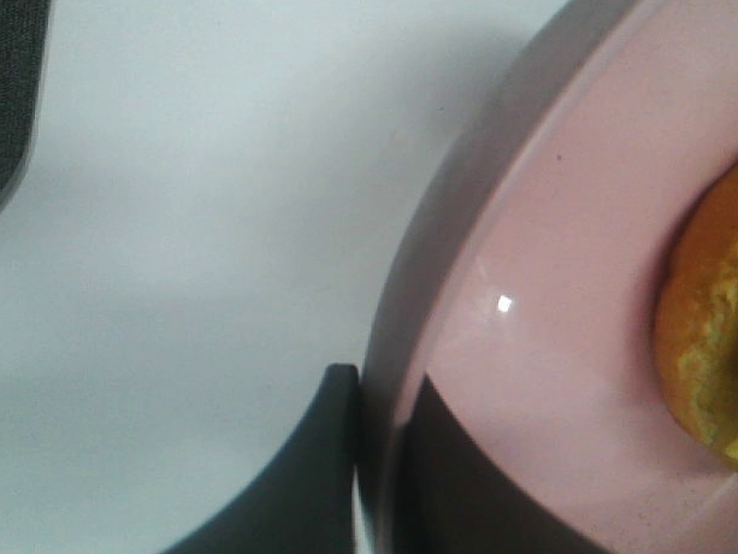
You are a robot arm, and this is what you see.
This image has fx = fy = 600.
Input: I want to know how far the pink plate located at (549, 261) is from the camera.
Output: 119 mm, roughly.
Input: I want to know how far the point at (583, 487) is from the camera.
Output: 144 mm, roughly.
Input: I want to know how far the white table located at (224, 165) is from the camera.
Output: 192 mm, roughly.
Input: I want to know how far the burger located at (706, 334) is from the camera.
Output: 128 mm, roughly.
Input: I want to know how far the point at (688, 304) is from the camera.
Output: 131 mm, roughly.
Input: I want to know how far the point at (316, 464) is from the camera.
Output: 81 mm, roughly.
